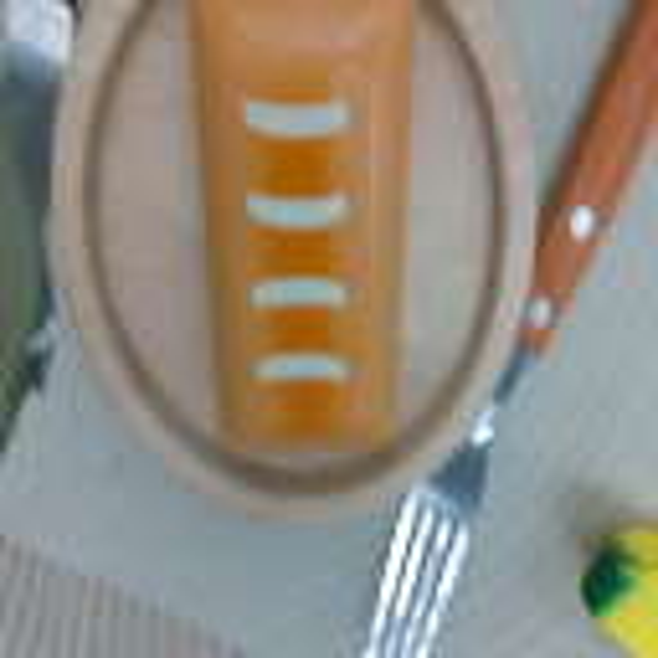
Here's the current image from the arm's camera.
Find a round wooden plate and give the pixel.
(115, 388)
